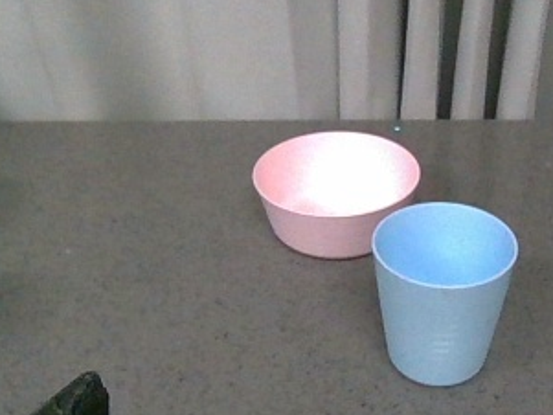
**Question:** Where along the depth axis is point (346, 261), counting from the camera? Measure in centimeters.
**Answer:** 50.8

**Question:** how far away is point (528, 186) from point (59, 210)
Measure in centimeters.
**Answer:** 37.6

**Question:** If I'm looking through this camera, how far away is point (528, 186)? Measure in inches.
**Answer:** 22.9

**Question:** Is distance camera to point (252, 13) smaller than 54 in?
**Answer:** Yep.

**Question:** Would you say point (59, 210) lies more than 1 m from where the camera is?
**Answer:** Nope.

